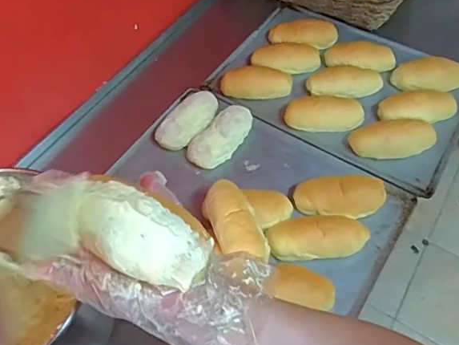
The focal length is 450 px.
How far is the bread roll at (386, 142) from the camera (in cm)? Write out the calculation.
Edges: (347, 142), (436, 137)
Actual span: about 14.8 cm
Span in the image = sqrt((436 - 347)^2 + (142 - 137)^2) = 89 px
Depth = focal length * actual span / span in the image = 450 * 14.8 / 89 = 74.8 cm
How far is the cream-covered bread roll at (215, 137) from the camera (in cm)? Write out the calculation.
Edges: (194, 165), (249, 110)
Actual span: about 13.5 cm
Span in the image = sqrt((249 - 194)^2 + (165 - 110)^2) = 78 px
Depth = focal length * actual span / span in the image = 450 * 13.5 / 78 = 77.9 cm
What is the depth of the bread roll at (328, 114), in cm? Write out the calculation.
Edges: (284, 114), (364, 114)
Actual span: about 14.3 cm
Span in the image = 364 - 284 = 80 px
Depth = focal length * actual span / span in the image = 450 * 14.3 / 80 = 80.4 cm
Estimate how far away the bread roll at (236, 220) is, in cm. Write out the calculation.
Edges: (225, 179), (264, 261)
Actual span: about 13.0 cm
Span in the image = sqrt((264 - 225)^2 + (261 - 179)^2) = 91 px
Depth = focal length * actual span / span in the image = 450 * 13.0 / 91 = 64.3 cm
